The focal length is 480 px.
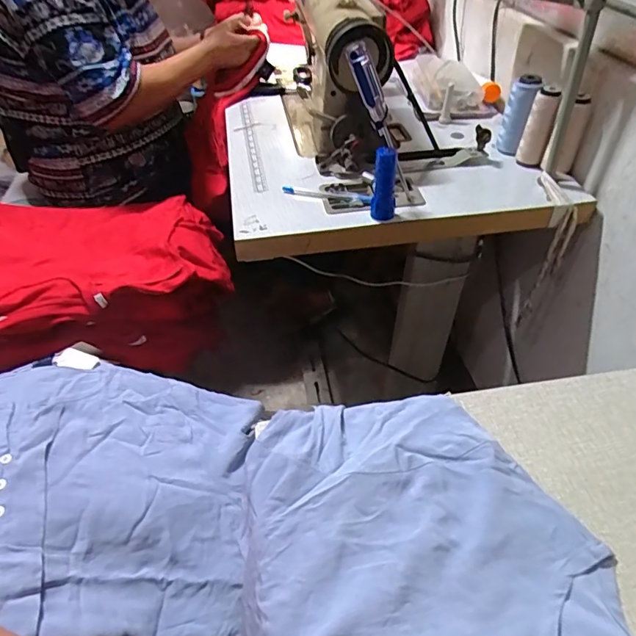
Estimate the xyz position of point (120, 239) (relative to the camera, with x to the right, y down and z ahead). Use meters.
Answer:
(-0.364, -0.144, 0.878)

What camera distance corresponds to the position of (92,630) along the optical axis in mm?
418

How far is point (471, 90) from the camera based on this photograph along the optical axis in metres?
0.923

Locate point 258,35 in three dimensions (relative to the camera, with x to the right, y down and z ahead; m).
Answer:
(-0.118, -0.558, 0.943)

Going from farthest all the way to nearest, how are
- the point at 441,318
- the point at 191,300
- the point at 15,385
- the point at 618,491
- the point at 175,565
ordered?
the point at 441,318
the point at 191,300
the point at 15,385
the point at 175,565
the point at 618,491

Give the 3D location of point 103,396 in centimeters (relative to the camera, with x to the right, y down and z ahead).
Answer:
(-27.1, 9.9, 60.2)

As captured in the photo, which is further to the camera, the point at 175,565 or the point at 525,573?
the point at 175,565

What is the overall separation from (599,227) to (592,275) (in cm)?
8.2

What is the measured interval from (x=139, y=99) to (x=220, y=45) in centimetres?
20.8

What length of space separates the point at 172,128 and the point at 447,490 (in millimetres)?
963

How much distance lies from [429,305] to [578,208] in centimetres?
35.6

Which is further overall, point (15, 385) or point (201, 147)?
point (201, 147)

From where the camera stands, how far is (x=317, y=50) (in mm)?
790

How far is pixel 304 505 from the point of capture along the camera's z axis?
36.8cm

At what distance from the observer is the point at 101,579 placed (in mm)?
464

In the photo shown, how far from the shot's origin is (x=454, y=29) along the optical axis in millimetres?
1105

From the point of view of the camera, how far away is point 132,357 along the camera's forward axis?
834mm

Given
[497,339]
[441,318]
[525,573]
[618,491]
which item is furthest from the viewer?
[497,339]

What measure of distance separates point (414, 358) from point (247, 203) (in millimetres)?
545

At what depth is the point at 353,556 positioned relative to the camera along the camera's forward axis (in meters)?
0.346

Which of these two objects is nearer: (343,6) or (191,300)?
(343,6)

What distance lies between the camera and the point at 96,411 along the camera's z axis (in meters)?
0.583

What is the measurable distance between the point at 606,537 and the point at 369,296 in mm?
1088
